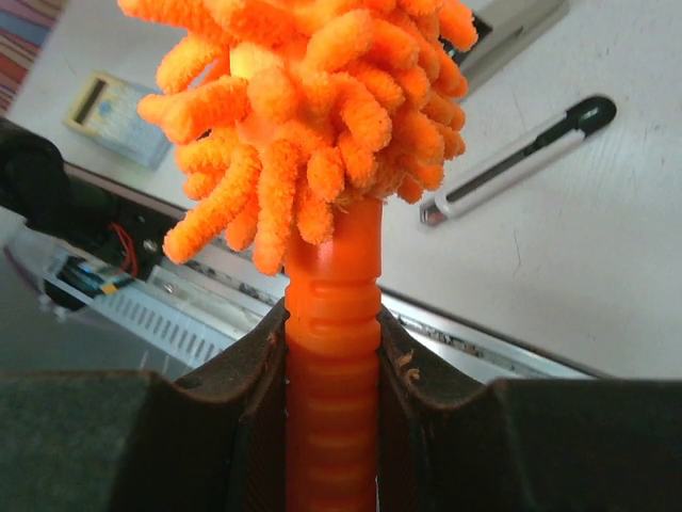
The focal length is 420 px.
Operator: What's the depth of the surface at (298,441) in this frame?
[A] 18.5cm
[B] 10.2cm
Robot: [B] 10.2cm
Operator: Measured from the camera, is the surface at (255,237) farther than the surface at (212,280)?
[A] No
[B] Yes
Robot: [A] No
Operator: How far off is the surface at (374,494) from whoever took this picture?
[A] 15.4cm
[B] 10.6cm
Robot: [B] 10.6cm
